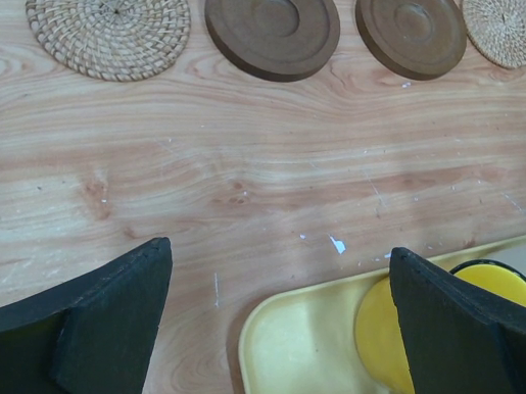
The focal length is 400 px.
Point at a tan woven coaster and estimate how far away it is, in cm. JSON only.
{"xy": [109, 15], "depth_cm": 27.9}
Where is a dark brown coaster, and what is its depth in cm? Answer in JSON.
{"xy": [271, 15], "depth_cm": 31.4}
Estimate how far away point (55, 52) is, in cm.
26.2
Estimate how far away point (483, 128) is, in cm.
36.1
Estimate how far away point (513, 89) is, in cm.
38.5
